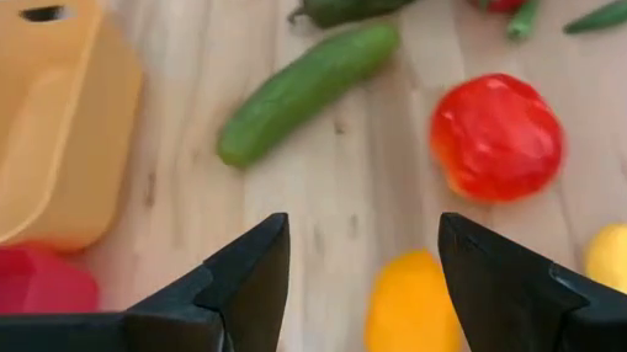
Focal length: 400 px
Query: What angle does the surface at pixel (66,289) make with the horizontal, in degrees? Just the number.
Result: 82
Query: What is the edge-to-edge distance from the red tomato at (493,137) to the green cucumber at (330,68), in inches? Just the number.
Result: 2.7
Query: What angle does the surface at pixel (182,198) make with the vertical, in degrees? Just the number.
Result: 90
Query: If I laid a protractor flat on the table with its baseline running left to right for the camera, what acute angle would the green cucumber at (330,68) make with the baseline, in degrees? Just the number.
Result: 36
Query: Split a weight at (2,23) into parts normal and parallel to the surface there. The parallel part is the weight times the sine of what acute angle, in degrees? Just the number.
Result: 78
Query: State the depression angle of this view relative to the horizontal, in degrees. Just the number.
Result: 65
